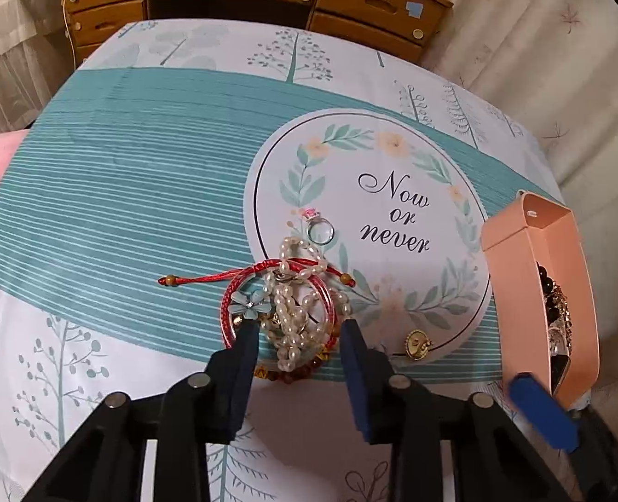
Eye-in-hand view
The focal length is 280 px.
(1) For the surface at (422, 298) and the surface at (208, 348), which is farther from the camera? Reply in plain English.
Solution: Between the surface at (208, 348) and the surface at (422, 298), the one that lies farther from the camera is the surface at (422, 298).
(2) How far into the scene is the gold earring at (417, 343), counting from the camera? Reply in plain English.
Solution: The estimated depth of the gold earring at (417, 343) from the camera is 15 cm.
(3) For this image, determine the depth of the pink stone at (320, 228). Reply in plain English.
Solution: The z-distance from the camera to the pink stone at (320, 228) is 17 cm.
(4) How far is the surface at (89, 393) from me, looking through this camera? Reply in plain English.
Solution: From the lens, the surface at (89, 393) is about 10 cm away.
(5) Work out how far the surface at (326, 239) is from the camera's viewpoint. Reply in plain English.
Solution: The distance from the camera to the surface at (326, 239) is 17 cm.
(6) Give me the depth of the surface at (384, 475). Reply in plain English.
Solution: The distance from the camera to the surface at (384, 475) is 12 cm.
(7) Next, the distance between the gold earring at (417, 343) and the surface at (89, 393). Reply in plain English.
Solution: The segment joining the gold earring at (417, 343) and the surface at (89, 393) has a length of 19 cm.
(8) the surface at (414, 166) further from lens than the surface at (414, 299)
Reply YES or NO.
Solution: YES
